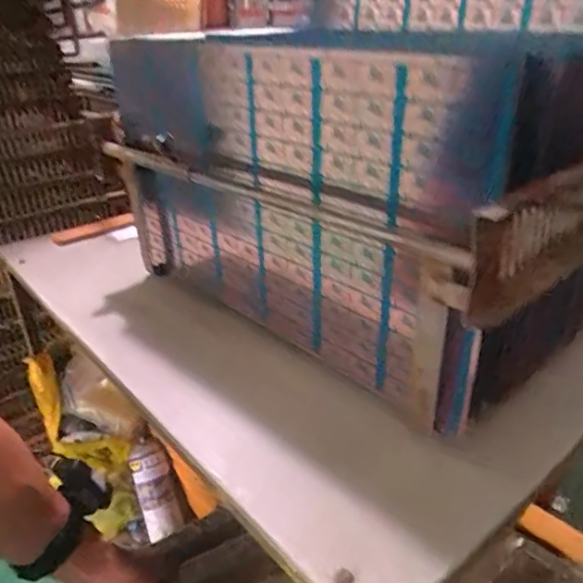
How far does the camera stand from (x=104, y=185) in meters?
1.08

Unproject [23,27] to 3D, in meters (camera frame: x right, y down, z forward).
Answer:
(-0.523, -0.516, 1.046)

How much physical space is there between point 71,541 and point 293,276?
349mm

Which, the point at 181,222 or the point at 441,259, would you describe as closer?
the point at 441,259

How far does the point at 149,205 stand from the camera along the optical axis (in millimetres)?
740

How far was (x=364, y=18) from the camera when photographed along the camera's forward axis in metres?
0.74

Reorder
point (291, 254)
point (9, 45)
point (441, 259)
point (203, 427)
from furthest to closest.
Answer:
point (9, 45) → point (291, 254) → point (203, 427) → point (441, 259)

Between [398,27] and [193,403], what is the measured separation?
0.54 metres

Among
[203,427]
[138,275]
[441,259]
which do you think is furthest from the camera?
[138,275]

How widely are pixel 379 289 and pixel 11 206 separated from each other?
34.35 inches

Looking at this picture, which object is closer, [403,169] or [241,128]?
[403,169]

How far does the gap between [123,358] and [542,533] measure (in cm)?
83.8

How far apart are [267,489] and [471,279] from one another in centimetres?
22.2

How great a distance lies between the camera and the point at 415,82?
366 millimetres

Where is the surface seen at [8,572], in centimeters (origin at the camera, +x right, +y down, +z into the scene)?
(-61.9, 61.5, 117.4)

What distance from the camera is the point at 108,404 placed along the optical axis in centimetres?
101.6

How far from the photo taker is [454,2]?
2.130ft

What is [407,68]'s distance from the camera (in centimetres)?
36.0

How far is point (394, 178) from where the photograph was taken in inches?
16.22

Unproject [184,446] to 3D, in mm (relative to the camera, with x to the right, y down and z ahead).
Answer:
(-92, 133, 459)

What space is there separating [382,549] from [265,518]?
0.09 metres

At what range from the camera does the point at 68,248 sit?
2.858ft

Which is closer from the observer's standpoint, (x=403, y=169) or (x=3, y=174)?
(x=403, y=169)
